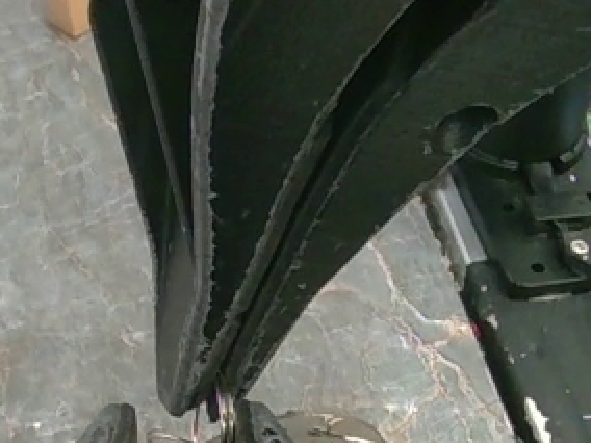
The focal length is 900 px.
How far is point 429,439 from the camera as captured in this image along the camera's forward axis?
363 millimetres

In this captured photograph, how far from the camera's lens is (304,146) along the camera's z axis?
11.4 cm

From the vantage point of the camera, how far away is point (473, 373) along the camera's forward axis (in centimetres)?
38.7

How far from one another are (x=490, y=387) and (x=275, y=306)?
0.860 ft

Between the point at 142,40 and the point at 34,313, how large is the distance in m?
0.30

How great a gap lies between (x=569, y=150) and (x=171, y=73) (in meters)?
0.35

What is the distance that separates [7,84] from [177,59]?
431mm

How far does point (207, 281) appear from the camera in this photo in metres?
0.13

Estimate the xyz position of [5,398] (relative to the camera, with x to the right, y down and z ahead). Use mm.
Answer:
(-126, 76, 373)

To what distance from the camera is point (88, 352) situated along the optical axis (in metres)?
0.39

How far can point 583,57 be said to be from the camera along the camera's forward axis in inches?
4.10

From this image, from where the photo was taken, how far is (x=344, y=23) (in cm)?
9.3

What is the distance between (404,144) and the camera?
11.7cm

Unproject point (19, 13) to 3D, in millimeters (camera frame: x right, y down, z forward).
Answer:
(-183, -137, 593)

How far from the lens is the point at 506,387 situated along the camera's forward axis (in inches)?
15.23

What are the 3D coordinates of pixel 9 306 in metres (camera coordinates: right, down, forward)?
(-0.135, 0.040, 0.412)

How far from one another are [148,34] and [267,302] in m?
0.04
